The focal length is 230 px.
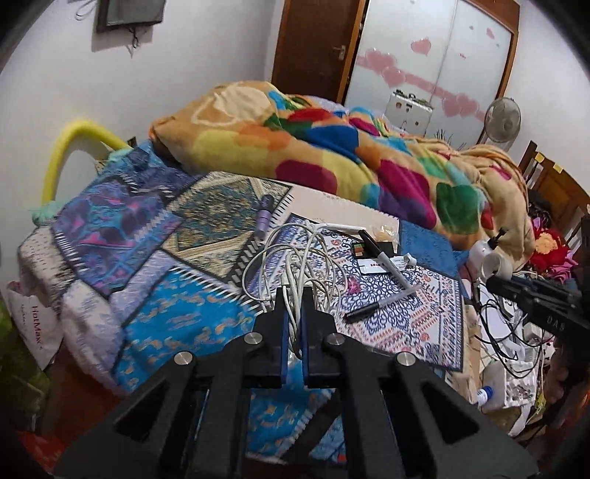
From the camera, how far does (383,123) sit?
91.9cm

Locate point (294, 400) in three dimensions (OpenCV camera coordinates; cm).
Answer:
(-0.2, 18.6, 21.0)

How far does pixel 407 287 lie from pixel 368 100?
6.549 ft

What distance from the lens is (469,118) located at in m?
1.469

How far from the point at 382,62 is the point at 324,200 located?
191.6 centimetres

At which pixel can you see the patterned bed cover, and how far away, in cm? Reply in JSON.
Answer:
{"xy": [192, 313], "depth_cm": 23.5}

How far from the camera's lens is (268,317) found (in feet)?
0.309

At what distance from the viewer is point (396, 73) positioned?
145.5 centimetres

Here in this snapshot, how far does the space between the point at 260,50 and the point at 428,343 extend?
2.857m

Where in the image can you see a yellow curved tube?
[59, 150]

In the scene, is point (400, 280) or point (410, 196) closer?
point (400, 280)

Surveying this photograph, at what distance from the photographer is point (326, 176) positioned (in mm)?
472

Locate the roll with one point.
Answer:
[495,265]

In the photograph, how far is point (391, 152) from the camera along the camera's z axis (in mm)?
488

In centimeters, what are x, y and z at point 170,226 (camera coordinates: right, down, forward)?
(-20.3, -1.9, 32.7)

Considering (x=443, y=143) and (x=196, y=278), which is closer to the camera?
(x=196, y=278)

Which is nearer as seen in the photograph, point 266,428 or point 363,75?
point 266,428

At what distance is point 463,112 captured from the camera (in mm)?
1460

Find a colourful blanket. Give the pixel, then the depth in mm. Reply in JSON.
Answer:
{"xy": [332, 155], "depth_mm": 490}

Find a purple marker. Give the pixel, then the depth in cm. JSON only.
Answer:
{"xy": [264, 217], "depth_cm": 34.1}

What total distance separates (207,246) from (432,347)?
1.145ft

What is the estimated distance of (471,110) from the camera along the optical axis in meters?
1.413
